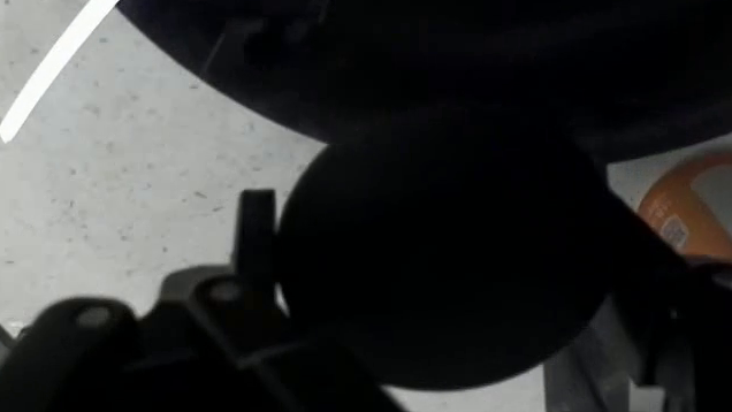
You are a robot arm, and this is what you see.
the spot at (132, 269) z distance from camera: 333 millimeters
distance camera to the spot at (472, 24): 268 millimeters
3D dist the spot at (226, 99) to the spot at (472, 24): 89 millimeters
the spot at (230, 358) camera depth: 105 millimeters
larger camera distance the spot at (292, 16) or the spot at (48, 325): the spot at (292, 16)
